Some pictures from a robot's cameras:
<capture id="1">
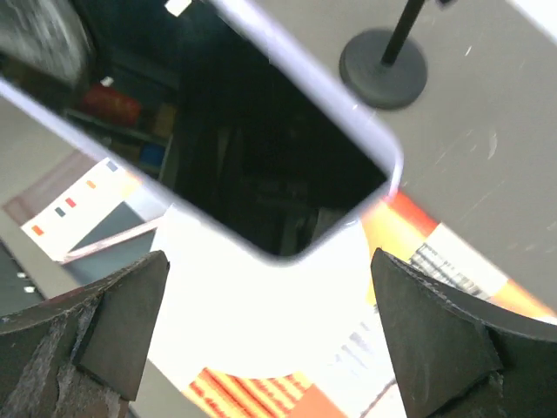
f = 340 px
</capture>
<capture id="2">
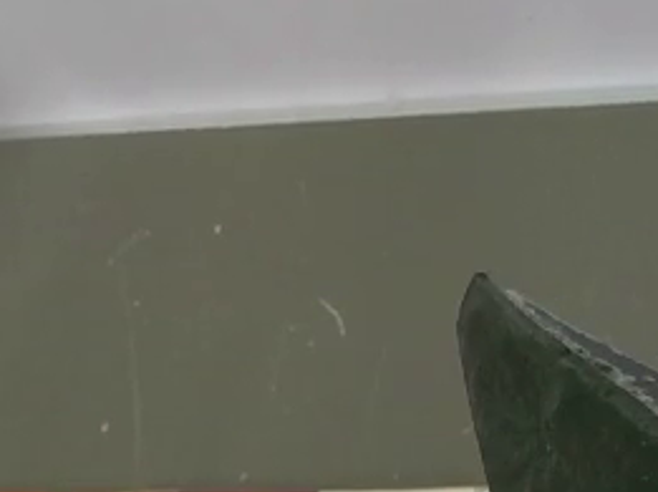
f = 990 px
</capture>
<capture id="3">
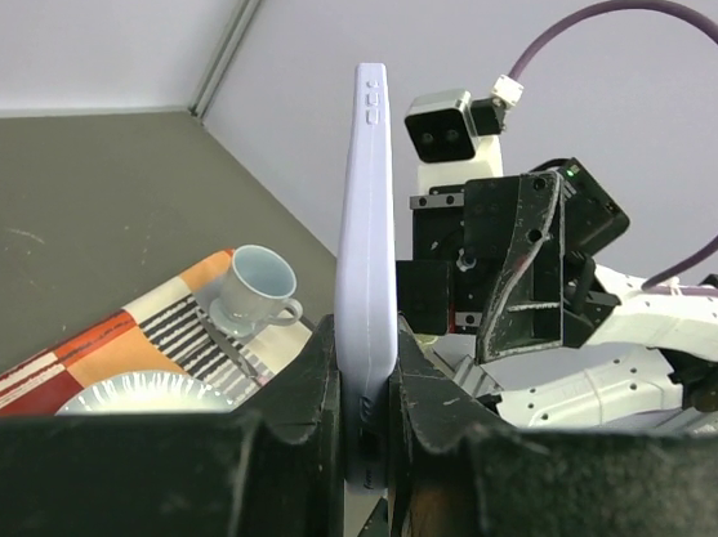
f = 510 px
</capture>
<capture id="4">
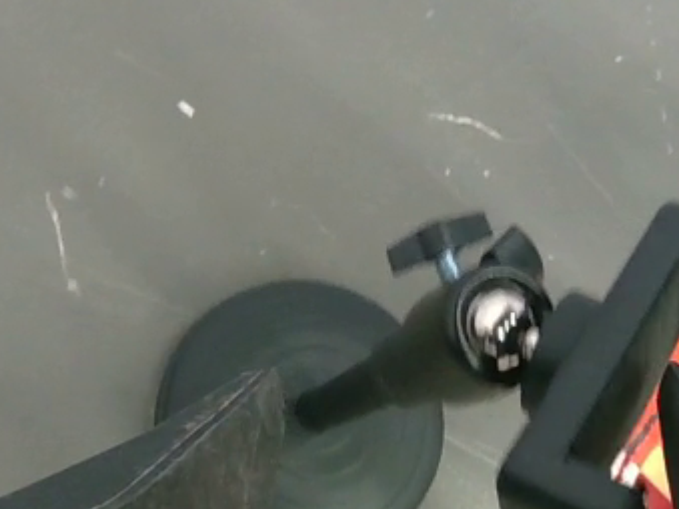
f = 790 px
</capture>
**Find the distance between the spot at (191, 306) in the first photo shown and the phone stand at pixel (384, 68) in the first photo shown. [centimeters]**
about 35.2 cm

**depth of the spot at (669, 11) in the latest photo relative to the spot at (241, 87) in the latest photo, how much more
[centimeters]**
about 10.9 cm

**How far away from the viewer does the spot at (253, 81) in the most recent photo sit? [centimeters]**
about 36.8 cm

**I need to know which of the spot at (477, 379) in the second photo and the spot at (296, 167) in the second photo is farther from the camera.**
the spot at (296, 167) in the second photo

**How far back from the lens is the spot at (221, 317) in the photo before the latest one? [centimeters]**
about 64.1 cm

